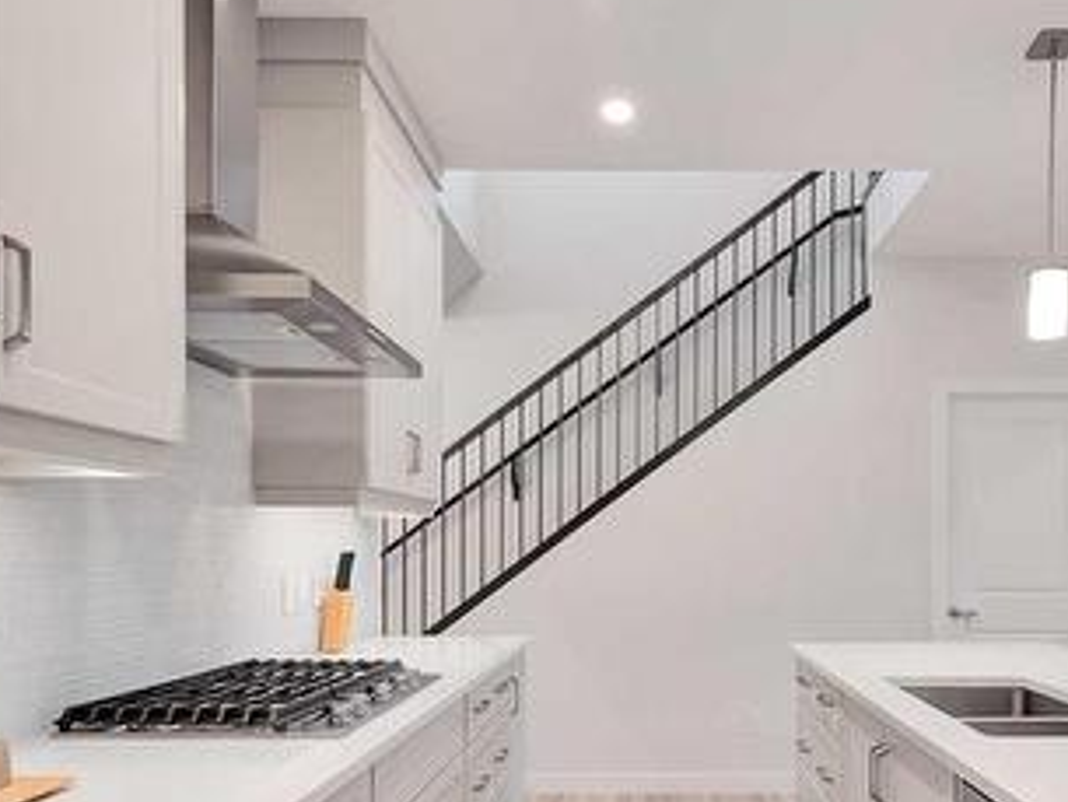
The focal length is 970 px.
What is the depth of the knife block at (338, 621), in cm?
327.9
